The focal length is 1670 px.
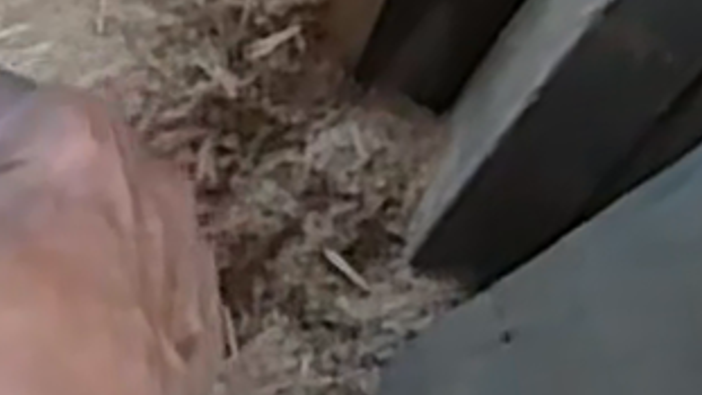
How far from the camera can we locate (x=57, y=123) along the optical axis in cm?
38.0

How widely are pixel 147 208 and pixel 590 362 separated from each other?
0.462 m

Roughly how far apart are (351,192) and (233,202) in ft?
0.303

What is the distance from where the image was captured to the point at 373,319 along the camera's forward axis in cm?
111.4

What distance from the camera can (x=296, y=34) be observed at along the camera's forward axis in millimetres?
1136

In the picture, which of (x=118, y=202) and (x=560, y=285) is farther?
(x=560, y=285)

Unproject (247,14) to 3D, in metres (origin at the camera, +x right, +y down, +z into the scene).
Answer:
(-0.071, -0.125, 1.147)

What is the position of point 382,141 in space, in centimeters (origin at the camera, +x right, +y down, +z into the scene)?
(2.2, -3.8, 113.6)

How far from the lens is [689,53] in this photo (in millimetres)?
890

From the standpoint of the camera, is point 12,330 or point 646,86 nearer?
point 12,330

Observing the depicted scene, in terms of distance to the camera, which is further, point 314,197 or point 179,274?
point 314,197

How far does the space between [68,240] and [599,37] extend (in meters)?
0.568

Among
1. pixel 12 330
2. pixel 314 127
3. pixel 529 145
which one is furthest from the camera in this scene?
pixel 314 127

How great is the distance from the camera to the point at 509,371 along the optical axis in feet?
2.985

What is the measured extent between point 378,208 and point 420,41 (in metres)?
0.130

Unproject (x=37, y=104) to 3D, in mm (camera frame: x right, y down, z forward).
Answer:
(-72, -21, 385)

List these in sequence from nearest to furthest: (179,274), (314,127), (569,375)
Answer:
(179,274)
(569,375)
(314,127)

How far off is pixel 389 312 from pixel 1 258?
0.764 m

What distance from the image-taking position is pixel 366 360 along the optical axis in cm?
110.3

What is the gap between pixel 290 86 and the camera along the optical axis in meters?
1.146

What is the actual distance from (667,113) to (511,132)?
97 mm

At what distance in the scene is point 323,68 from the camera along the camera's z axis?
1154mm

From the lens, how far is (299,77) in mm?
1145
